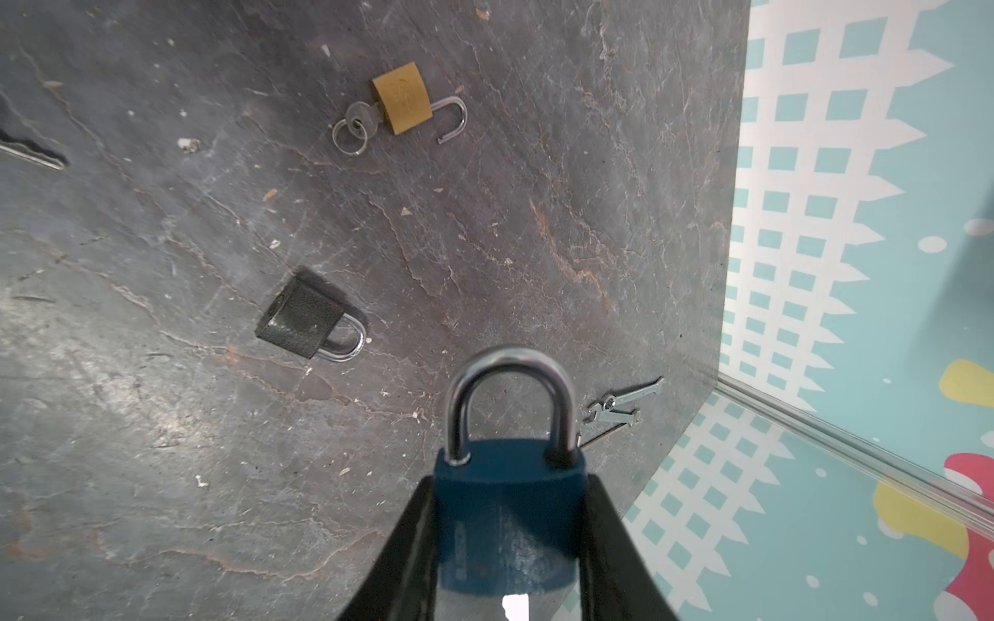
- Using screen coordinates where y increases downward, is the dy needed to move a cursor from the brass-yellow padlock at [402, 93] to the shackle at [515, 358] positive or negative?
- positive
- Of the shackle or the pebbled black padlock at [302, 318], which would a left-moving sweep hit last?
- the pebbled black padlock
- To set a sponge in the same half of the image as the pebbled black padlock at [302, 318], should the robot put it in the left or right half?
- left
